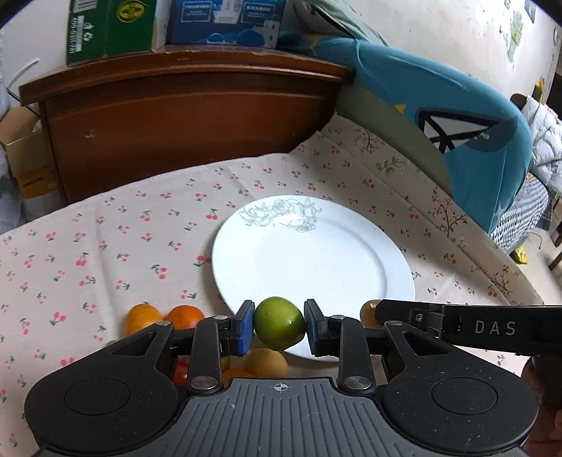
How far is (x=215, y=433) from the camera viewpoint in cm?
4.3

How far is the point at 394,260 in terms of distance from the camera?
27.6 centimetres

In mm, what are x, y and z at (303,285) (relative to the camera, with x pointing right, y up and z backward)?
(20, -39, -241)

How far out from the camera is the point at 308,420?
0.157 ft

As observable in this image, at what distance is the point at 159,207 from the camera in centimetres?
28.0

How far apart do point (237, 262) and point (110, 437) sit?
0.204 m

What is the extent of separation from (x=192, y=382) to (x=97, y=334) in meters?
0.169

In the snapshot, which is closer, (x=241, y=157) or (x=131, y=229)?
(x=131, y=229)

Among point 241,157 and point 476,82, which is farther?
point 241,157

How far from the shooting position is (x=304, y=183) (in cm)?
37.7

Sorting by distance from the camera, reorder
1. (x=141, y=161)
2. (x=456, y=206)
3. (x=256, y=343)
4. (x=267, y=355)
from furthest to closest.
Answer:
(x=141, y=161) > (x=456, y=206) > (x=256, y=343) > (x=267, y=355)

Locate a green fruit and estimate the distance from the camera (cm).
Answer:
[279, 328], 12.7 cm

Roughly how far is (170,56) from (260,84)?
0.462 feet

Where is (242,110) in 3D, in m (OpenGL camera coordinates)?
(-0.057, 0.195, -0.348)

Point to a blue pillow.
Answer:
(456, 133)

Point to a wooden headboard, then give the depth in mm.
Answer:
[183,116], 313 mm

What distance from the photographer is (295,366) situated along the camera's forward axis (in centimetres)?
18.6

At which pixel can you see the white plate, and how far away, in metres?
(316, 253), 0.274 metres

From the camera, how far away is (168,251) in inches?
9.53

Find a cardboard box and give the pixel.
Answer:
(21, 150)

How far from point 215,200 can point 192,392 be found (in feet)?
0.901

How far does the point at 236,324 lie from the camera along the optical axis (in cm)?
11.1
